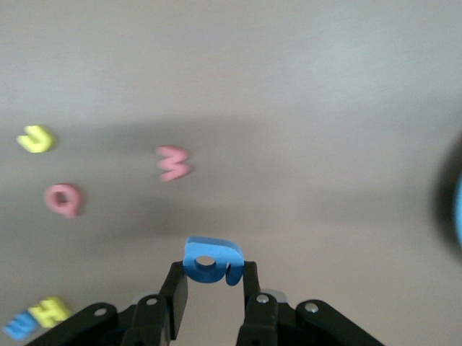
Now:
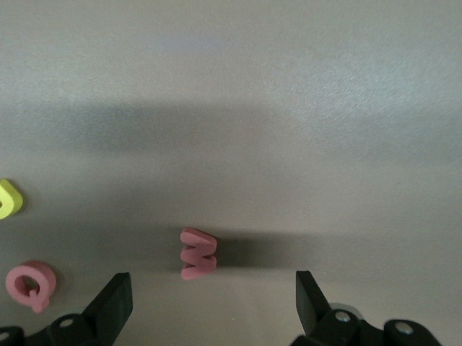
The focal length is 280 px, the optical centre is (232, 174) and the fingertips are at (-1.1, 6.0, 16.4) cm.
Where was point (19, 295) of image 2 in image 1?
[54, 205]
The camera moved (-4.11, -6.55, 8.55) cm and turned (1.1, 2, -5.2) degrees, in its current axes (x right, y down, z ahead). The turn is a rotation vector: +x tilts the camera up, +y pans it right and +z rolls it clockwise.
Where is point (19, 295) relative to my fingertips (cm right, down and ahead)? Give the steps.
Same point in image 1: (54, 205)
Lens distortion: small
Corrected for the turn = (54, 205) rotated by (-1.1, -2, 5.2) degrees = (37, 194)
Shift in y = 194 - 295 = -101 px
Pixels from centre = 194 - 174 = 20 px
Depth = (focal length * move down - pixels from centre * move ahead) / shift = (280 * (-6.55) - 20 * 8.55) / (-101) = (-1834 - 171) / (-101) = -2005 / (-101) = 19.9 cm
Right of the camera: about -15.4 cm
Down from the camera: about 8.7 cm
From the fingertips = (right, down, depth) - fingertips = (-15.4, 8.7, 19.9) - (-1.1, 6.0, 16.4) = (-14.3, 2.7, 3.5) cm
Is that point where the fingertips would close? no
